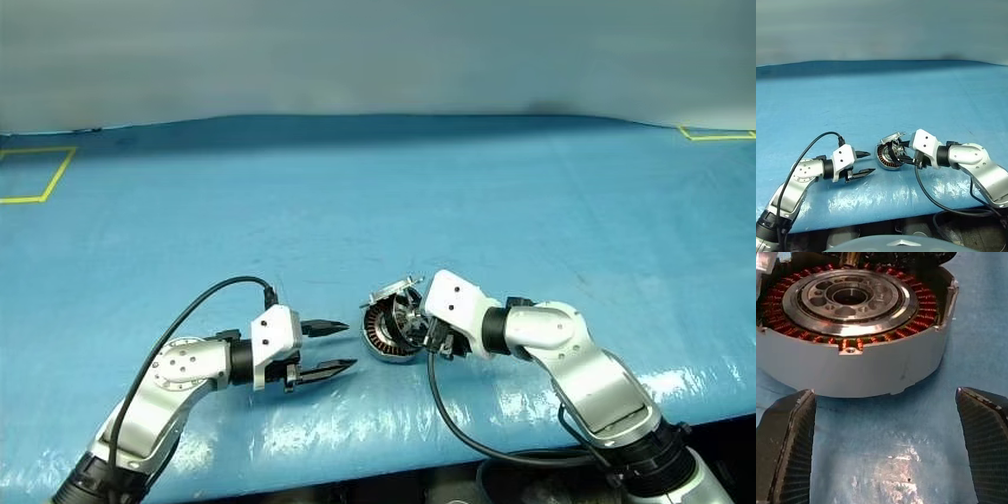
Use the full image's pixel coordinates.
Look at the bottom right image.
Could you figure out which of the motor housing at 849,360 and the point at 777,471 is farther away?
the motor housing at 849,360
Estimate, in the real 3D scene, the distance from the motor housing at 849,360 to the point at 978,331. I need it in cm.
8.3 cm
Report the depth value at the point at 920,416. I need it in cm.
14.8 cm
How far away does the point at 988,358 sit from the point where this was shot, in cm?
16.9 cm
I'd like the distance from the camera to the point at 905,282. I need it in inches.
6.4 in
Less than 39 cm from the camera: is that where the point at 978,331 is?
yes
